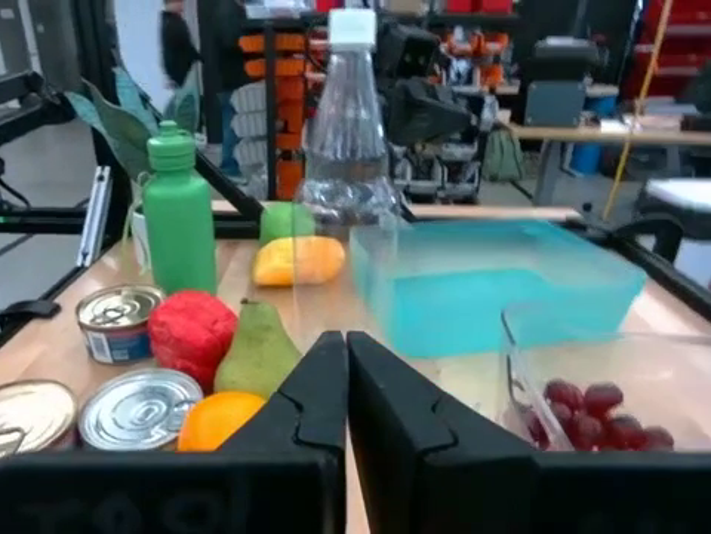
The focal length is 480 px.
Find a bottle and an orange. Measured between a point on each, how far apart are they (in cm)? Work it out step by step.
Bottle: at (177, 198), depth ~ 48.3 cm
Orange: at (225, 410), depth ~ 29.1 cm
Gap across the image ~ 17.6 cm
Depth gap = 48.3 - 29.1 = 19.2 cm
Distance = sqrt(gap across the image**2 + depth gap**2) = sqrt(17.6**2 + 19.2**2) = 26.0 cm
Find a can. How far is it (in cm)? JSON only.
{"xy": [113, 310], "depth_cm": 44.6}
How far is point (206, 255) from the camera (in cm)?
53.0
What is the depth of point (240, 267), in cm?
62.9
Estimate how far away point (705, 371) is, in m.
0.429
